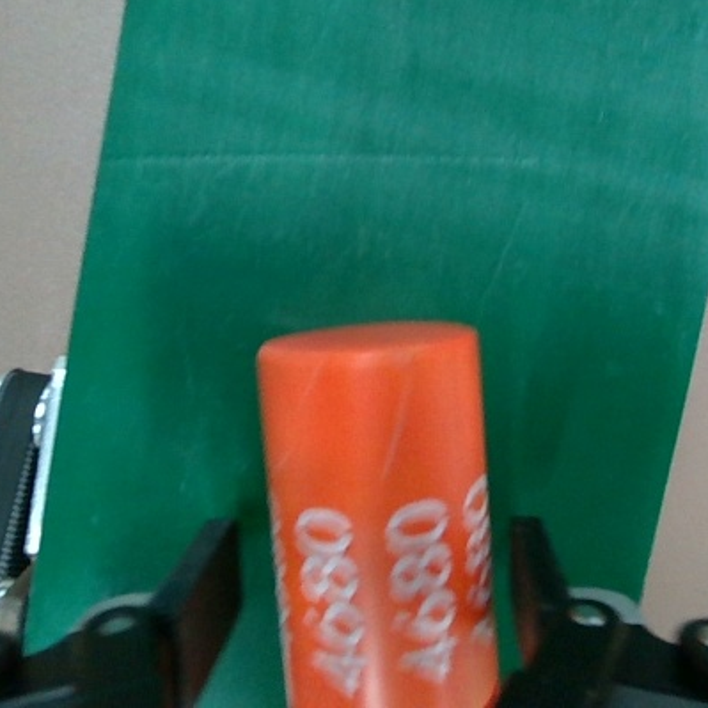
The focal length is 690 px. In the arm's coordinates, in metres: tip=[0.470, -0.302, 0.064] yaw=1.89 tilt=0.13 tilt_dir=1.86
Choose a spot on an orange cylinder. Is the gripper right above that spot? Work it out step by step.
Orange cylinder: pixel (373, 513)
Where the gripper would land: (376, 550)
Error right in the picture ≈ -0.002 m
Error up in the picture ≈ 0.028 m
Picture right, in the arm's axes = (cos(yaw), sin(yaw)) = (cos(1.89), sin(1.89)) = (-0.314, 0.949)
Picture up, in the arm's axes = (-sin(yaw), cos(yaw)) = (-0.949, -0.314)
Move = error right × picture right + error up × picture up = -0.002 × (-0.314, 0.949) + 0.028 × (-0.949, -0.314) = (-0.026, -0.011) m
New position = tip + move = (0.470, -0.302) + (-0.026, -0.011) = (0.444, -0.313) m
Distance to move = √((-0.026)² + (-0.011)²) = 0.028 m
Lined up (within 0.02 m)? 0.028 ≥ 0.02, so no
